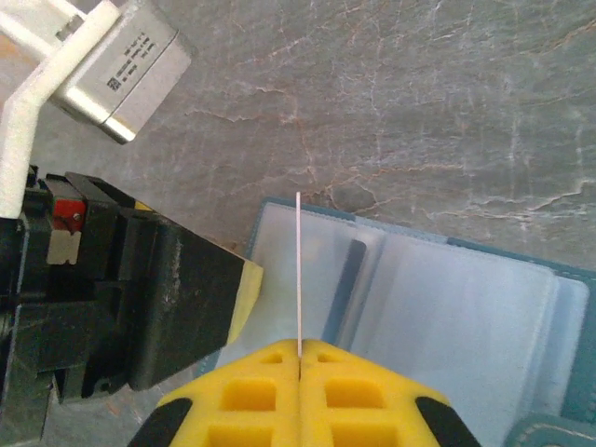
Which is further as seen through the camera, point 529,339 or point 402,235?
point 402,235

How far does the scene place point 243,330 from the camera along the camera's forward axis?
0.617 ft

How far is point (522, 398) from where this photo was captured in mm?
121

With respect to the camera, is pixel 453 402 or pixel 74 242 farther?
pixel 453 402

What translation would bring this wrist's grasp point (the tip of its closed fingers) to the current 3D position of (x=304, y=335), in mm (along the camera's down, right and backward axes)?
(19, 1, -76)

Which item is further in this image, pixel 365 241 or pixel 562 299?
pixel 365 241

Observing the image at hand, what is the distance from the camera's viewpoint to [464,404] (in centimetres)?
12.8

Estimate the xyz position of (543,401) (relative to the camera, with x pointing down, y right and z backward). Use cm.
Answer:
(6.0, 8.0, -11.9)

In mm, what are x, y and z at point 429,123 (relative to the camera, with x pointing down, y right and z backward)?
(-44, 58, -166)

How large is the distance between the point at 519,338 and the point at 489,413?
1.08 inches

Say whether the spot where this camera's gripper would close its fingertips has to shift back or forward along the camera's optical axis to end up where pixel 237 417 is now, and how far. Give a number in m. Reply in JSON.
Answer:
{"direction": "back", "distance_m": 0.035}

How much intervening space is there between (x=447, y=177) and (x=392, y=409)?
0.117 metres

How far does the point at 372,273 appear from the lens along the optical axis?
16.1 centimetres

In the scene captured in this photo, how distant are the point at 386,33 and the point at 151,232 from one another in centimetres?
15.6

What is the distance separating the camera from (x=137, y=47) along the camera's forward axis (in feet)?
0.357

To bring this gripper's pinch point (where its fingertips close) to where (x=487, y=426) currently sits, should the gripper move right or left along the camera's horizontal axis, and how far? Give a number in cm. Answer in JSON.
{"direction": "right", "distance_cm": 6.3}

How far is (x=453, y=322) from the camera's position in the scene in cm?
13.9

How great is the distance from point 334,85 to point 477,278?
0.409 feet

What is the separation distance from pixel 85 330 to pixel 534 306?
14.4 centimetres

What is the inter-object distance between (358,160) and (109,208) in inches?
4.51

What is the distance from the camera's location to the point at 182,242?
12.4cm

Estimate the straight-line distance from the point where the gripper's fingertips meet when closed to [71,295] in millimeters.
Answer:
66

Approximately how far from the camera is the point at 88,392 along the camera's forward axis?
11.6cm

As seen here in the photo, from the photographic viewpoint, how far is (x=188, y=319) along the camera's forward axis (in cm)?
13.1

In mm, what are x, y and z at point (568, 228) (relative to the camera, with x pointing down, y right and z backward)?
(3, 95, -128)

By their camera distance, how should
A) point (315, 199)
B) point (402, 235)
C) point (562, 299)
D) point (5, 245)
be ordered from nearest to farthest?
point (5, 245)
point (562, 299)
point (402, 235)
point (315, 199)

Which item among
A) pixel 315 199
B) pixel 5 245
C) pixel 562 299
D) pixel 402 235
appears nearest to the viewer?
pixel 5 245
